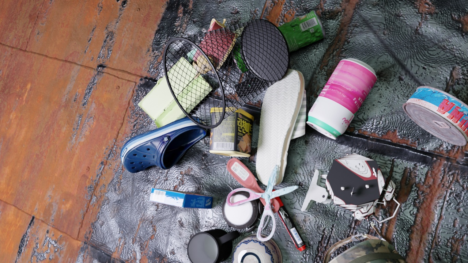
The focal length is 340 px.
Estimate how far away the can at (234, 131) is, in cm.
79.1
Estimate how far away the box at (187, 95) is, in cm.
91.3
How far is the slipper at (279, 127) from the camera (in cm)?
77.5
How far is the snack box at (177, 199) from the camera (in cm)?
79.1
